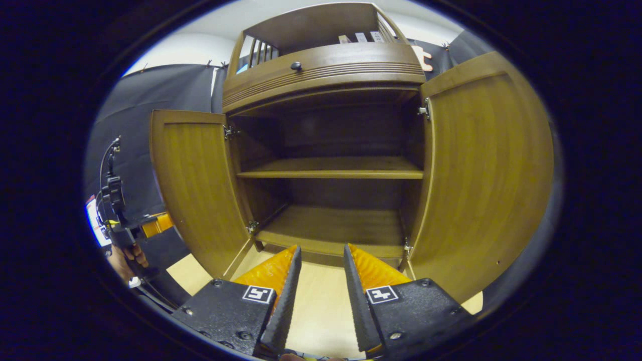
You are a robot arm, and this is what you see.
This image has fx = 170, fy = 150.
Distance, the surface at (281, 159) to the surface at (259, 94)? Roughly 335 mm
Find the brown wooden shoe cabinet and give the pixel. (326, 70)
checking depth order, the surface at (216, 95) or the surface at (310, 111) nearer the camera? The surface at (310, 111)
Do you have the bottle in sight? No
